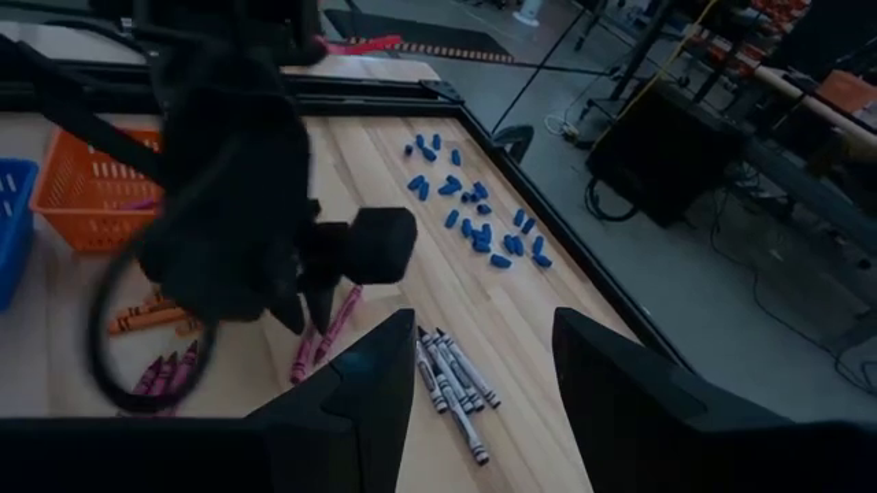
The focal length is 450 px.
### How far should the hand move laterally to line up with the orange basket at column 87, row 189? Use centimetres.
left 33.0

### What lateral and vertical jog brings the TCP onto the line toward the magenta crayon at column 306, row 347? Use centimetres.
left 12.3; down 15.0

### Fingertips: closer than 20 centimetres to the grey crayon at column 480, row 382?
nope

### What's the forward offset of the orange basket at column 87, row 189 from the fingertips along the tool axis? Use centimetres. Digits only.
29.4

### What's the range from the camera to the magenta crayon at column 306, row 347? Use centimetres. Digits only.
36.9

